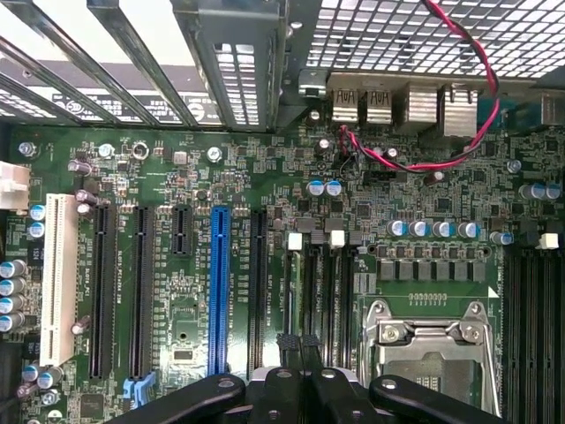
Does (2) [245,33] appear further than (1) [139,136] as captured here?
No

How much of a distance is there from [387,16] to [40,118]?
17.1cm

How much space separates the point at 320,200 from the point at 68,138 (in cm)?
14.1

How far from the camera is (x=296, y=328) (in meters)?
0.189

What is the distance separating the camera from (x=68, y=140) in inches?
7.36

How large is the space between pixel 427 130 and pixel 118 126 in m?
0.165

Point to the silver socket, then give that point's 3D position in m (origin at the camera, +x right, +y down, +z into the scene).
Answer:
(428,340), at (0.080, 0.067, 0.187)

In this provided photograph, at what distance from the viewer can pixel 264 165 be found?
0.630ft

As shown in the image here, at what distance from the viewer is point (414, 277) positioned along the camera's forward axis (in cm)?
19.1

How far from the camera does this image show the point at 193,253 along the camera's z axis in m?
0.189

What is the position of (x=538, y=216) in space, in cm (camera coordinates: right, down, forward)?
(14.9, 0.0, 19.9)

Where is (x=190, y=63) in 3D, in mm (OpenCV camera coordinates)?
(-30, -49, 112)

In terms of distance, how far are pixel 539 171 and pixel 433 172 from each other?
6.9cm

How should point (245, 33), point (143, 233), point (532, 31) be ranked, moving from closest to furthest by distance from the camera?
point (245, 33)
point (532, 31)
point (143, 233)

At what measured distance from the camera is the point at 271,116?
0.550 ft

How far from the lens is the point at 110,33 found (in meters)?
0.096

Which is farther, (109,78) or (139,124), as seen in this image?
(139,124)

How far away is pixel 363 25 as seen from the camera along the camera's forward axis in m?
0.122
